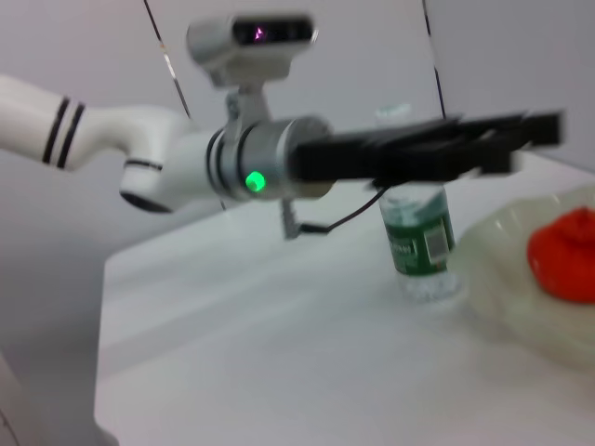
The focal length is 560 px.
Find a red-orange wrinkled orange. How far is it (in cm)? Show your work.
Location: (561, 250)
Endpoints: (561, 217), (561, 298)
Size in the image = 298 - 217 = 81 px
True size: about 6.6 cm
Depth = focal length * true size / size in the image = 560 * 6.6 / 81 = 45.6 cm
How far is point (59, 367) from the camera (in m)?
0.914
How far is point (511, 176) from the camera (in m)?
0.726
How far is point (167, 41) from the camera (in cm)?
80.4
